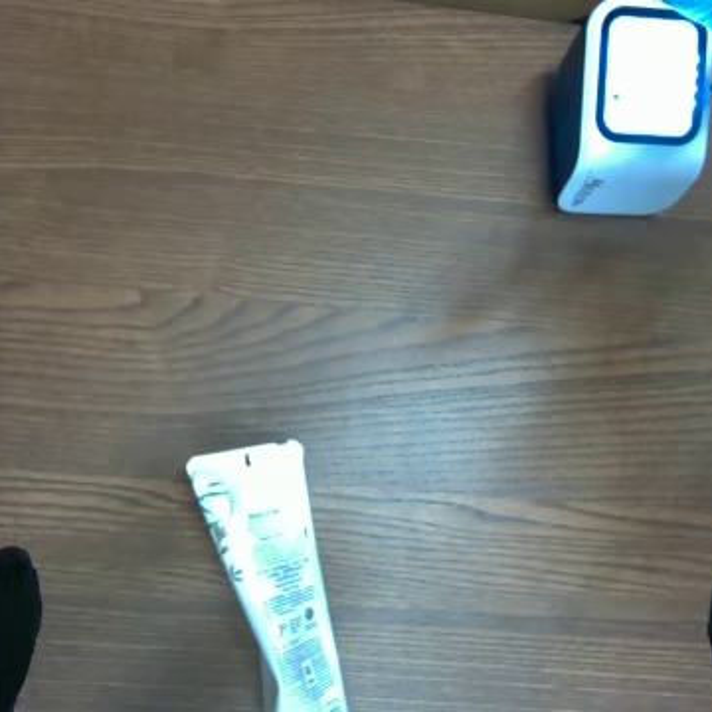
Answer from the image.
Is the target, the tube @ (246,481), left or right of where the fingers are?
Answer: Hmm, left.
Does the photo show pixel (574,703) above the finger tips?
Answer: No.
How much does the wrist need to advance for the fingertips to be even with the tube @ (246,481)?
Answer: The tube @ (246,481) is 9.5 inches ahead.
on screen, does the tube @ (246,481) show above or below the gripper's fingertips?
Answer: In the picture, the tube @ (246,481) is above the gripper's fingertips.
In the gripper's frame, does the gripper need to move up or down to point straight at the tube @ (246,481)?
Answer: It's down in the gripper's frame.
